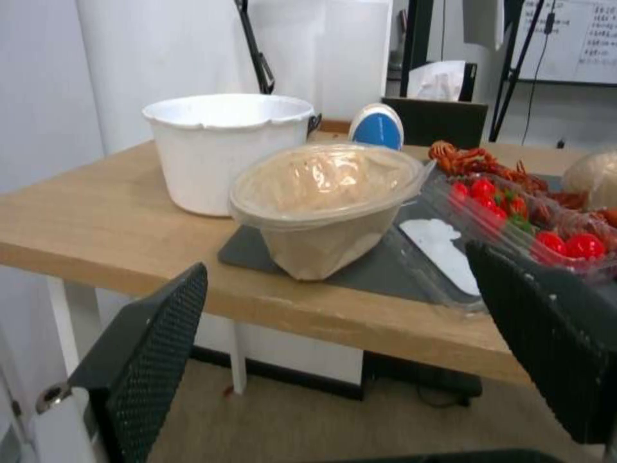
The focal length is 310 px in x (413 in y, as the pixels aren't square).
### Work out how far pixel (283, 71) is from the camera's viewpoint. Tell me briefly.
That's 85.0 cm.

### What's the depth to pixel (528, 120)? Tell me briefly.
Pixel (528, 120) sits about 246.8 cm away.

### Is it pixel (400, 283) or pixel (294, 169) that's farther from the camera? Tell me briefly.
Pixel (294, 169) is further away.

